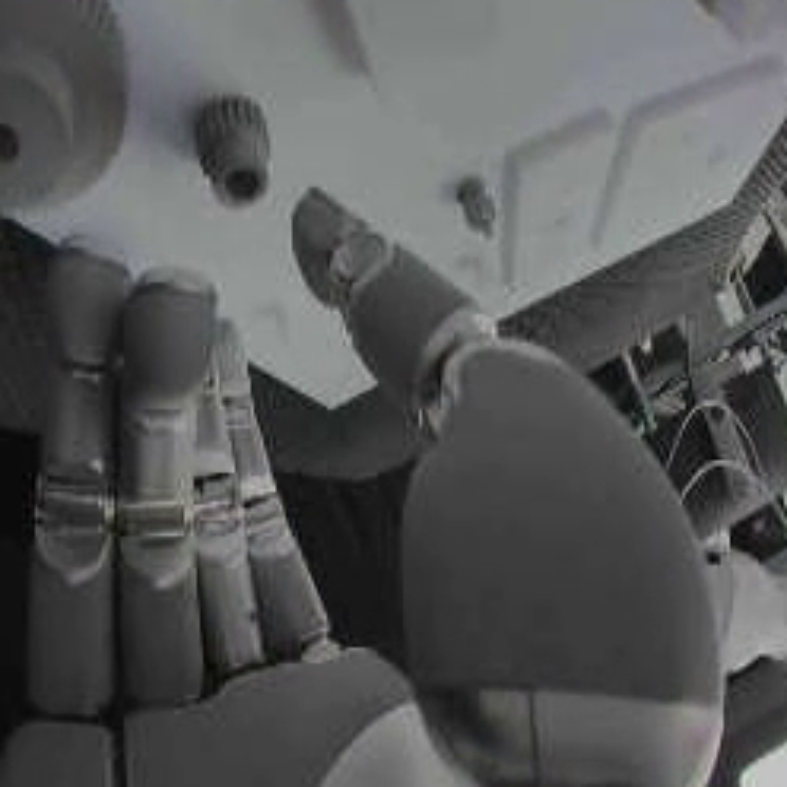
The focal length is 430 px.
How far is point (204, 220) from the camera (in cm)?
14.7
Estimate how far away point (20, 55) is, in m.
0.061
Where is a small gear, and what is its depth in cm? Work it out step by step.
Position in the image: (239, 141)
Edge pixels: (233, 96), (233, 204)
Size in the image = 204 - 96 = 108 px
Physical size ≈ 2.6 cm
Depth = focal length · physical size / size in the image = 430 · 2.6 / 108 = 10.4 cm
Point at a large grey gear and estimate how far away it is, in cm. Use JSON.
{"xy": [4, 61], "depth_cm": 5.8}
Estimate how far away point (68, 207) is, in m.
0.117
